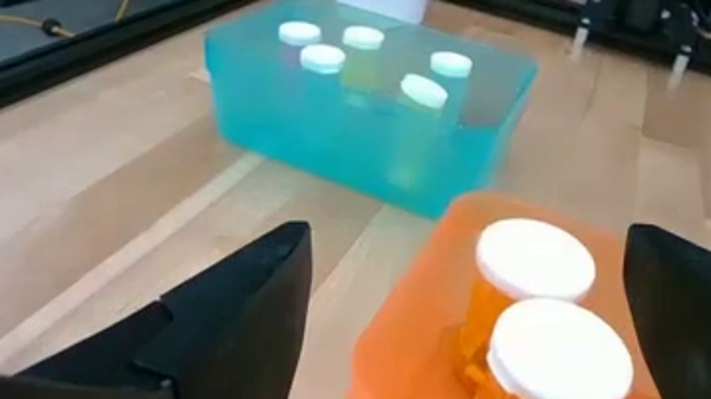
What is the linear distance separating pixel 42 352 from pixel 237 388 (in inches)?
8.36

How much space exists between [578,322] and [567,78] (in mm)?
416

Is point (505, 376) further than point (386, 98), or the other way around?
point (386, 98)

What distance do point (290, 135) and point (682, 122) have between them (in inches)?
13.79

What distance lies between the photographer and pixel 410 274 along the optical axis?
0.784 feet

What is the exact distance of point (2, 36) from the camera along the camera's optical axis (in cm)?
222.8

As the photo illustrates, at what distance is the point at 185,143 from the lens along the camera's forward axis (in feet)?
1.31

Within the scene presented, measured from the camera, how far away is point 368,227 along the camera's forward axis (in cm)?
35.3

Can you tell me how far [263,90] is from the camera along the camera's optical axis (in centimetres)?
36.9

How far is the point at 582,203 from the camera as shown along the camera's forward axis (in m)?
0.40

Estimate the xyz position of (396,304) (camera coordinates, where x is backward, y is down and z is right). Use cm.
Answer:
(-23.3, 3.7, 1.5)

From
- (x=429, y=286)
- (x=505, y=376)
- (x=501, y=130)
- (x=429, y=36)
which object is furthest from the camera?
(x=429, y=36)

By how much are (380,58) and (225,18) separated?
0.22 m

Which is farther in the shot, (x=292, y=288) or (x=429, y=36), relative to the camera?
(x=429, y=36)

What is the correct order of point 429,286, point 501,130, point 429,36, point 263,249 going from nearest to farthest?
point 263,249 → point 429,286 → point 501,130 → point 429,36

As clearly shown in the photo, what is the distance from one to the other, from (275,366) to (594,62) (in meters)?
0.60

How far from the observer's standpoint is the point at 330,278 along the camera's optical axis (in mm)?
317

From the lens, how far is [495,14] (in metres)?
0.69

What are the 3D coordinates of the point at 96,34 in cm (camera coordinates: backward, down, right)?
(-48.0, -12.2, -19.0)

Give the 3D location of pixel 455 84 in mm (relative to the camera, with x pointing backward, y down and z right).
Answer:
(-404, -74, 64)

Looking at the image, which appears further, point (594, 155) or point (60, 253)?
point (594, 155)

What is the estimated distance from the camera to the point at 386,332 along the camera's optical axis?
9.07 inches

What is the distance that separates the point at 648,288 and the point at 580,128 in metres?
0.42
